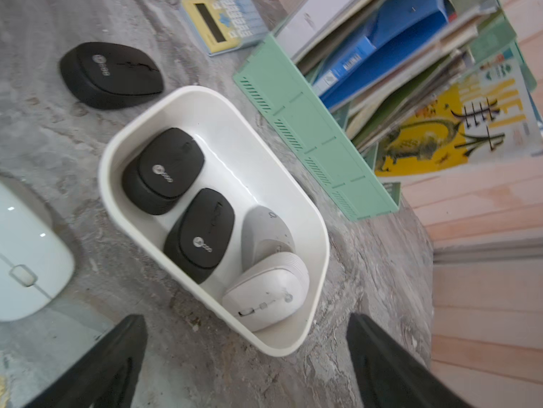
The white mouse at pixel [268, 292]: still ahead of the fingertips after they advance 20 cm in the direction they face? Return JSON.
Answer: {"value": false}
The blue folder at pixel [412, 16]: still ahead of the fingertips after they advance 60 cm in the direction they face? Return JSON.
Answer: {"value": false}
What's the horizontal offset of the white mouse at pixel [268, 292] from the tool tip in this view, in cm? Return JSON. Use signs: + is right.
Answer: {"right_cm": 1.9}
